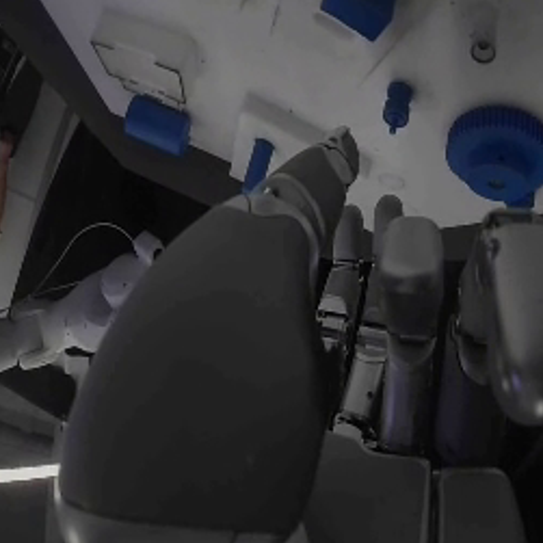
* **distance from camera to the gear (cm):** 11.7
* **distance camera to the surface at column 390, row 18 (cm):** 7.6
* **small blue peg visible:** Yes
